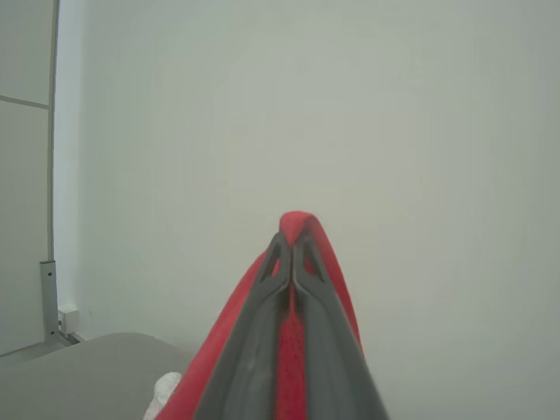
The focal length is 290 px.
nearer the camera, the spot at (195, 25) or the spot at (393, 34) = The spot at (393, 34)
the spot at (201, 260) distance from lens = 74.7 cm
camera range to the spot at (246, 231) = 67.4 cm
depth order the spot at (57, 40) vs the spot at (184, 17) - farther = The spot at (57, 40)
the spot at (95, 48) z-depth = 100.0 cm
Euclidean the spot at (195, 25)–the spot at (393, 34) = 51.3 cm
